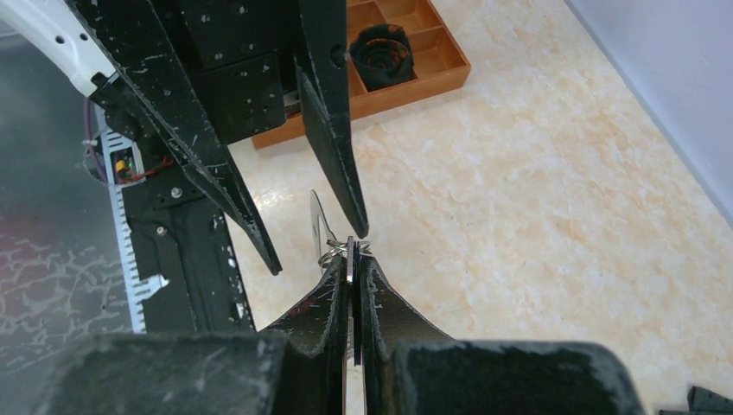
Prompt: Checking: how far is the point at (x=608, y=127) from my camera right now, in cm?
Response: Approximately 61.5 cm.

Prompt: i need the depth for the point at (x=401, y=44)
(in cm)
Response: 54.4 cm.

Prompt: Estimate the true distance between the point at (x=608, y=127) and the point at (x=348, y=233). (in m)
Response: approx 0.472 m

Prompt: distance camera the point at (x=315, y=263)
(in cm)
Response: 48.5 cm.

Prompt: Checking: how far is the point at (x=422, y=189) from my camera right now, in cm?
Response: Looks like 53.9 cm.

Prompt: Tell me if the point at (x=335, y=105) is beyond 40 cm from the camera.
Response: No

